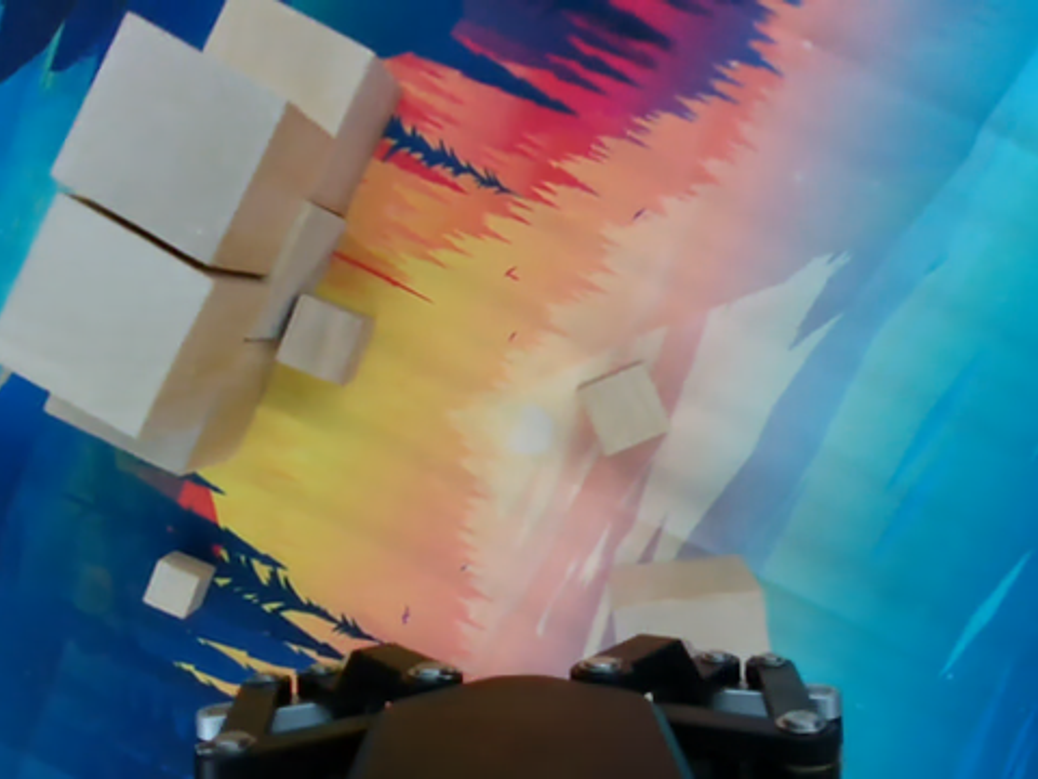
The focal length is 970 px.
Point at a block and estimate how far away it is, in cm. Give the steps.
Pixel: (195, 152)
Edges: (149, 233), (237, 71)
Apparent size = √((237 - 149)² + (233 - 71)²) = 184 px
Real size ≈ 5.9 cm
Depth = focal length × real size / apparent size = 970 × 5.9 / 184 = 31.1 cm
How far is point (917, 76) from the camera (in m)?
0.41
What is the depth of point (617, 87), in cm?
42.2
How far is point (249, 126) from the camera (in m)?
0.31
